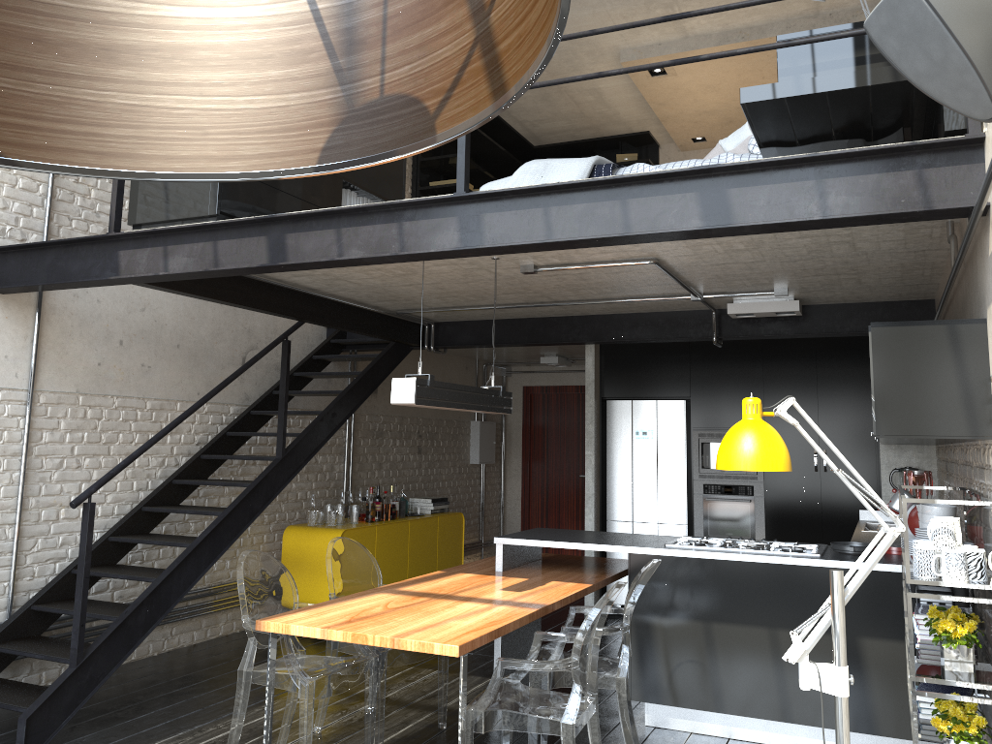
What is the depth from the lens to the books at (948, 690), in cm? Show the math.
Edges: (914, 686), (974, 692)
Actual span parallel to the image plane ≈ 25.1 cm
Span in pixels = √((974 − 914)² + (692 − 686)²) = 60 px
Focal length ≈ 860 px
Distance from the camera = focal length × actual span ÷ span in pixels = 860 × 25.1 ÷ 60 = 359.8 cm
